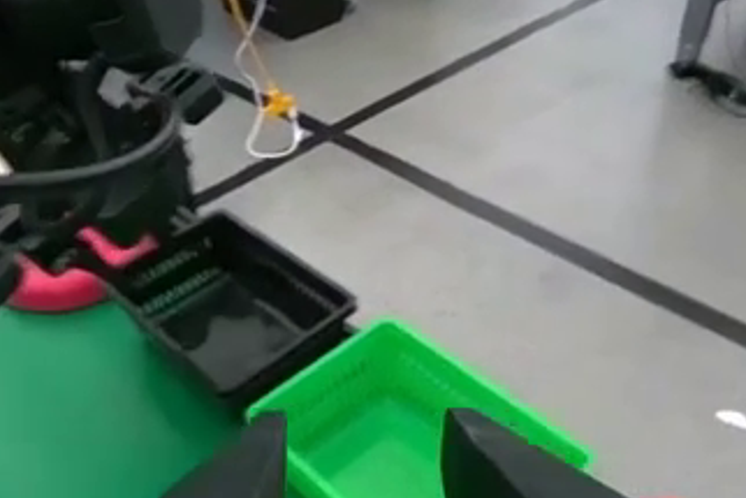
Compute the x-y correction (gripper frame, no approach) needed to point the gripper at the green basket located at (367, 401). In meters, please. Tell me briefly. It's 0.04 metres to the right and 0.17 metres down.
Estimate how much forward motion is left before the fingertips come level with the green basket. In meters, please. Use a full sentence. The green basket lies ahead of the gripper tips, along the gripper axis, by 0.33 metres.
